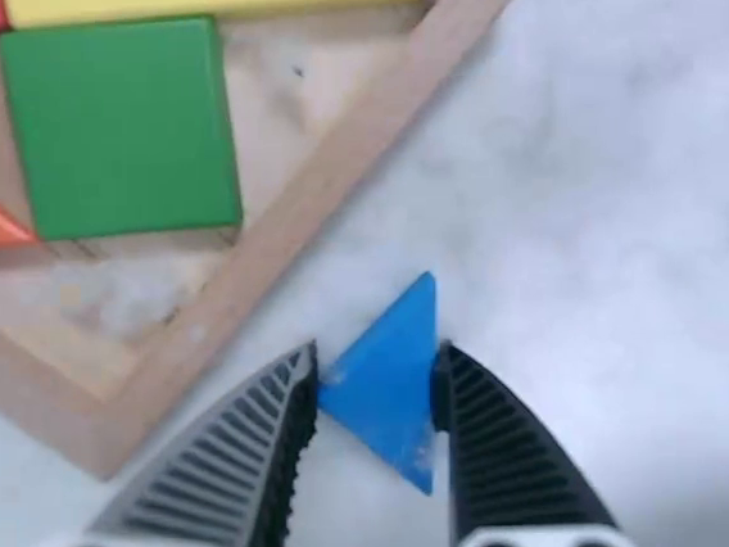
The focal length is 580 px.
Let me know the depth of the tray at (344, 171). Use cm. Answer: 10.2 centimetres.
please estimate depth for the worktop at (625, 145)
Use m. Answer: 0.108 metres.
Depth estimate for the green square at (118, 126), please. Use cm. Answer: 9.9 centimetres.
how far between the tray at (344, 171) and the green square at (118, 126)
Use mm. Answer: 39 millimetres.
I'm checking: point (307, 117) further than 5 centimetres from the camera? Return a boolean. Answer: True
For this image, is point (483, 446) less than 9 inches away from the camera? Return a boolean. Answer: True
